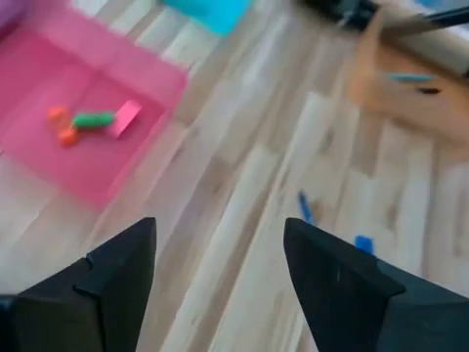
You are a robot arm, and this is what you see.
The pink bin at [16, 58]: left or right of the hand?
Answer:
Easy: left.
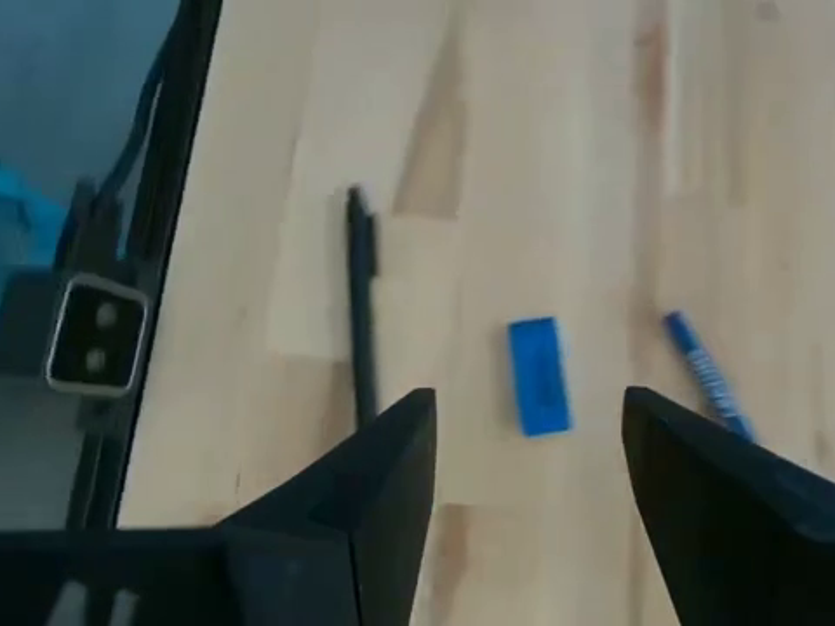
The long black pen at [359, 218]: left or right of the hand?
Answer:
Easy: left.
